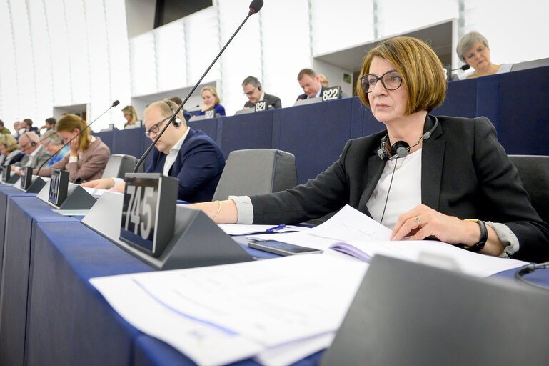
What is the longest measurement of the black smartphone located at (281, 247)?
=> ~4.8 inches
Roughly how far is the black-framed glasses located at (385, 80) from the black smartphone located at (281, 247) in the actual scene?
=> ~24.1 inches
